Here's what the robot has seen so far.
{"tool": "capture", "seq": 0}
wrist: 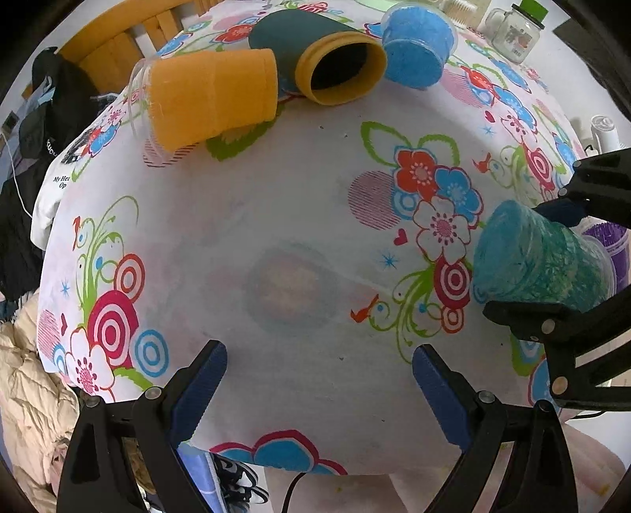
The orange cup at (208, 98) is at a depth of 3.7in.
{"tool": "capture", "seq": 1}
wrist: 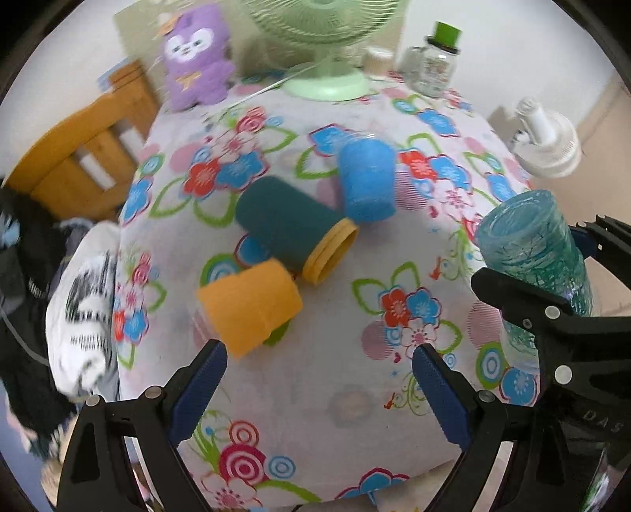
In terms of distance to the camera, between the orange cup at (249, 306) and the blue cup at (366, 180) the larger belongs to the blue cup.
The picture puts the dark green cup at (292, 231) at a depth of 7.9in.
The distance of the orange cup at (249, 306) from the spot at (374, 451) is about 7.2in.
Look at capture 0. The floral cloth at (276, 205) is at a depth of 5.1in.
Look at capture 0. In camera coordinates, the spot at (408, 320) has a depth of 4.7in.
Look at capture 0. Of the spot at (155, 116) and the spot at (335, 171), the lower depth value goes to the spot at (155, 116).
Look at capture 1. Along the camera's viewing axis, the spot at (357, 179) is 8.7in out.
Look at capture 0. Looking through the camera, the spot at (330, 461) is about 4.1in away.
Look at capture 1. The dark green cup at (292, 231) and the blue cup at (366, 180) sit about 3.5in from each other.
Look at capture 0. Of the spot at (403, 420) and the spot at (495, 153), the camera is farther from the spot at (495, 153).
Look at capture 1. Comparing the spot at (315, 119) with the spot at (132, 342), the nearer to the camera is the spot at (132, 342).
